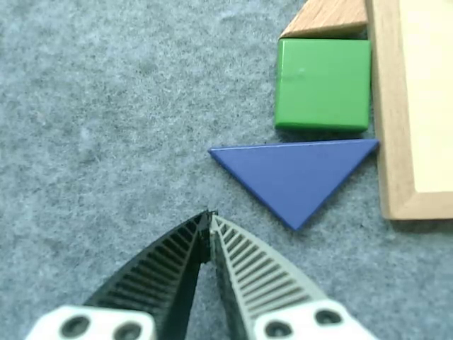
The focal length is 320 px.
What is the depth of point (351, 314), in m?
0.121
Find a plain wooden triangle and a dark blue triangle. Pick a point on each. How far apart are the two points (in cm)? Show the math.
Plain wooden triangle: pixel (329, 20), depth ≈ 11.9 cm
Dark blue triangle: pixel (297, 180), depth ≈ 11.6 cm
Gap in the image plane ≈ 6.1 cm
Depth gap = 11.9 - 11.6 = 0.3 cm
Total distance = √(gap in the image plane² + depth gap²) = √(6.1² + 0.3²) = 6.1 cm
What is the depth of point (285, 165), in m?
0.117
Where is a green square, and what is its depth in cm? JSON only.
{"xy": [323, 84], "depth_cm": 11.7}
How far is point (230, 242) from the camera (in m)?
0.104
